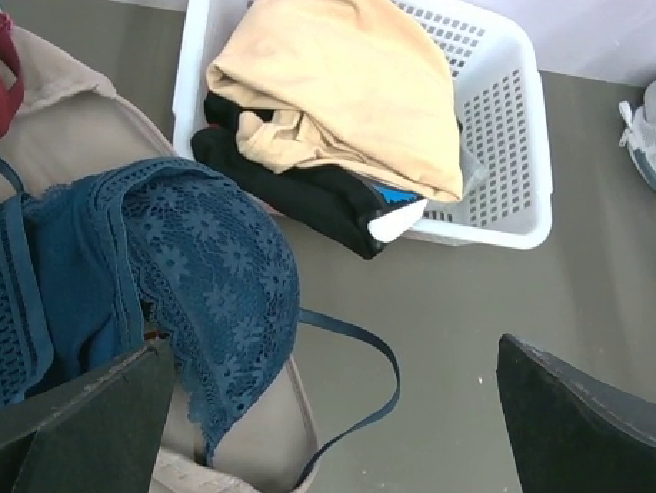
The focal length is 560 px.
<question>The point at (x=256, y=137) is how far from the camera?</question>
<answer>0.421 metres or so.</answer>
<question>Does the point at (x=469, y=29) appear deeper in the image than the point at (x=72, y=235)? Write 1 for yes and 0 for no.</question>
<answer>1</answer>
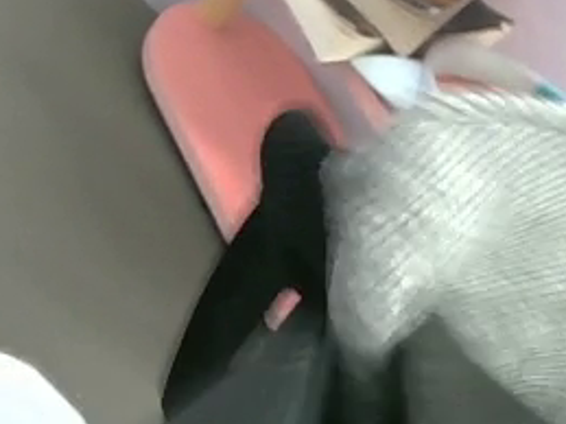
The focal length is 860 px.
<question>The point at (x=42, y=22) is how far from the camera?</question>
<answer>0.685 metres or so.</answer>
<question>Does the point at (x=379, y=42) appear deeper in the image than the point at (x=381, y=372)? Write 1 for yes and 0 for no.</question>
<answer>1</answer>
